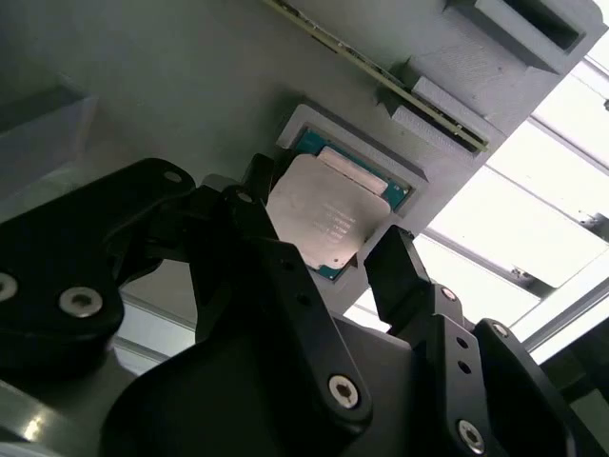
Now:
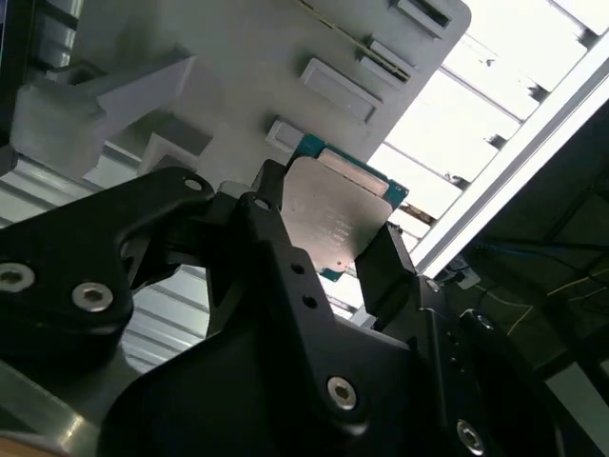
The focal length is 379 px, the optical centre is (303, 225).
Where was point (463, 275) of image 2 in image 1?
hidden
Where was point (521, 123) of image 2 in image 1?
out of view
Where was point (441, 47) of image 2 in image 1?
[539, 82]
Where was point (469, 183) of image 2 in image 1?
[552, 289]
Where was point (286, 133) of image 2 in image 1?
hidden
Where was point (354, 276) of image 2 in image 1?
hidden
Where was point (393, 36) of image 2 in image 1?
[449, 63]
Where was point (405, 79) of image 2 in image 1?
[477, 147]
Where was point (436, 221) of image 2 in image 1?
hidden
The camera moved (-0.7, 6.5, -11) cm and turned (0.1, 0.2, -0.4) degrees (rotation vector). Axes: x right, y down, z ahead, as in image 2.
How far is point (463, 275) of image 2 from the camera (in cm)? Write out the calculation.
Same point in image 1: hidden, so can't triangulate
Depth: about 131.1 cm
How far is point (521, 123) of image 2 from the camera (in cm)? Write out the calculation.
Same point in image 1: out of view, so can't triangulate
Depth: about 27.1 cm
